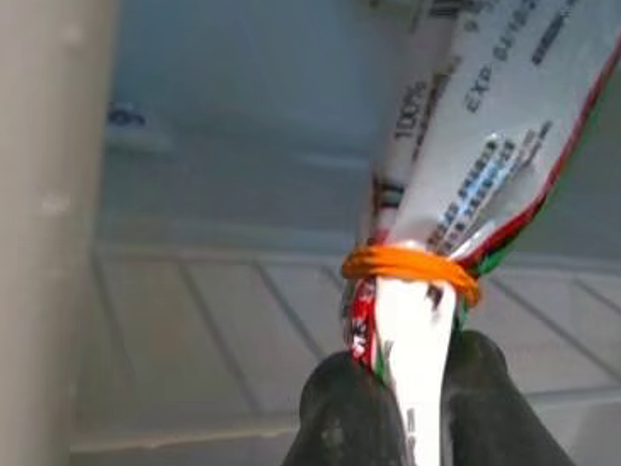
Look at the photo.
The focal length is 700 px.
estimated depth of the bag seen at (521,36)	3.5 in.
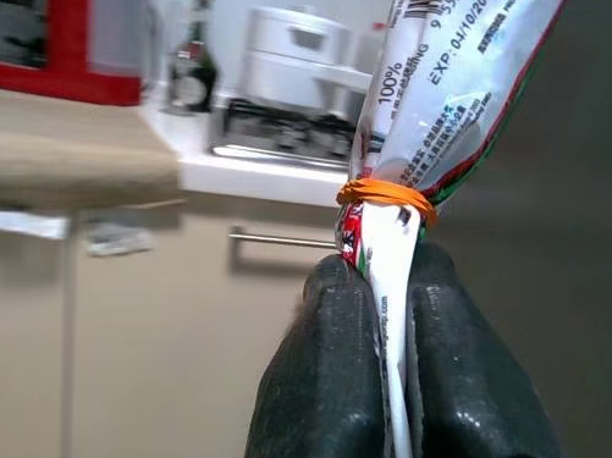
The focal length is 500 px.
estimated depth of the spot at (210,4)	36.9 in.
